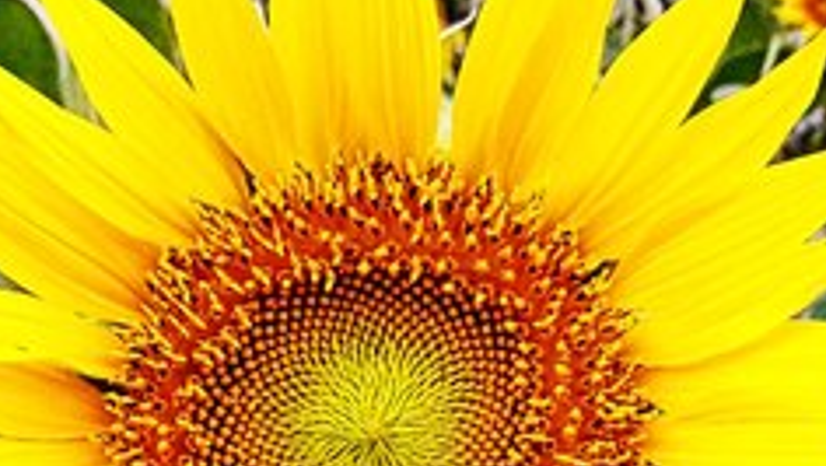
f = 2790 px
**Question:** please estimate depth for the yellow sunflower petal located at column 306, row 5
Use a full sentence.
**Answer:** The yellow sunflower petal located at column 306, row 5 sits 44.4 centimetres from the camera.

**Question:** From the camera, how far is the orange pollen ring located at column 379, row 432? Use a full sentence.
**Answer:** The orange pollen ring located at column 379, row 432 is at a depth of 47.1 centimetres.

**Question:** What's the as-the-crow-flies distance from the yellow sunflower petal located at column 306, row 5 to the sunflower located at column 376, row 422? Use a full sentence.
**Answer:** The segment joining the yellow sunflower petal located at column 306, row 5 and the sunflower located at column 376, row 422 has a length of 7.1 centimetres.

